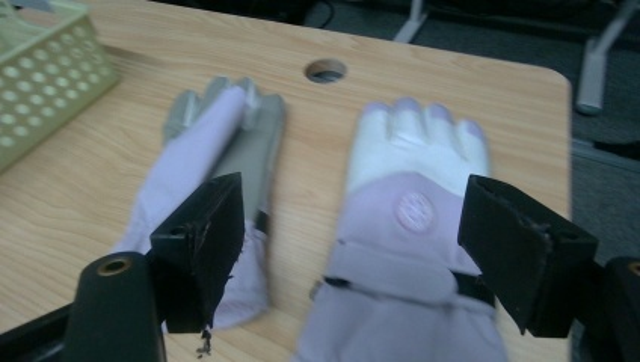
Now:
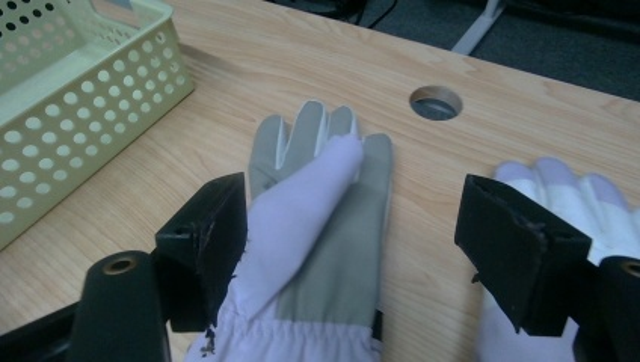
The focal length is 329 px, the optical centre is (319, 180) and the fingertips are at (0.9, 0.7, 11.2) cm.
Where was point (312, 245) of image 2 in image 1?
[209, 172]
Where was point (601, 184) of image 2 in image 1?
[437, 109]
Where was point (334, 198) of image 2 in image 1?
[223, 134]
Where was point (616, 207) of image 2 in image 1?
[443, 121]
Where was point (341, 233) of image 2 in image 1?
[234, 162]
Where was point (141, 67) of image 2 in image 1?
[62, 57]
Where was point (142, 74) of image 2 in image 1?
[65, 63]
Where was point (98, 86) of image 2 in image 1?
[22, 72]
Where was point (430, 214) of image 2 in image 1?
[315, 149]
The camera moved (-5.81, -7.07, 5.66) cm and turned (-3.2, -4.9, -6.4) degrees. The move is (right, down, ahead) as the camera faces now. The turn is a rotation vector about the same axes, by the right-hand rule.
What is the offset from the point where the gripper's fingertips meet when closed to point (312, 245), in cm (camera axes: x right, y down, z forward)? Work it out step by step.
Same point in image 1: (209, 172)
Lens distortion: small
Corrected for the turn = (209, 172) rotated by (3.2, 4.9, 6.4) degrees = (242, 144)
Disparity in y = 144 − 245 = -101 px
Pixels from centre = 144 − 180 = -36 px
Depth = (focal length × move down − pixels from centre × move ahead) ÷ disparity = (329 × (-7.07) − (-36) × 5.66) ÷ (-101) = (-2326.03 − (-203.76)) ÷ (-101) = -2122.27 ÷ (-101) = 21.0 cm
Right of the camera = (x − centre x) × depth ÷ focal length = (312 − 319) × 21.0 ÷ 329 = -0.4 cm
Down from the camera = (y − centre y) × depth ÷ focal length = (245 − 180) × 21.0 ÷ 329 = 4.1 cm
From the fingertips = (right, down, depth) − fingertips = (-0.4, 4.1, 21.0) − (0.9, 0.7, 11.2) = (-1.3, 3.4, 9.8) cm
Is that point where the fingertips would close? no
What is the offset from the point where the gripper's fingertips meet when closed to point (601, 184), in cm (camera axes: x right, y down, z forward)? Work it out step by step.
Same point in image 1: (437, 109)
Lens distortion: small
Corrected for the turn = (437, 109) rotated by (3.2, 4.9, 6.4) degrees = (480, 103)
Disparity in x = 480 − 601 = -121 px
Pixels from centre = 480 − 319 = 161 px
Depth = (focal length × move right − pixels from centre × move ahead) ÷ disparity = (329 × (-5.81) − 161 × 5.66) ÷ (-121) = (-1911.49 − 911.26) ÷ (-121) = -2822.75 ÷ (-121) = 23.3 cm
Right of the camera ≈ 20.2 cm
Down from the camera ≈ 0.3 cm
From the fingertips = (right, down, depth) − fingertips = (20.2, 0.3, 23.3) − (0.9, 0.7, 11.2) = (19.3, -0.4, 12.1) cm
Is that point where the fingertips would close? no
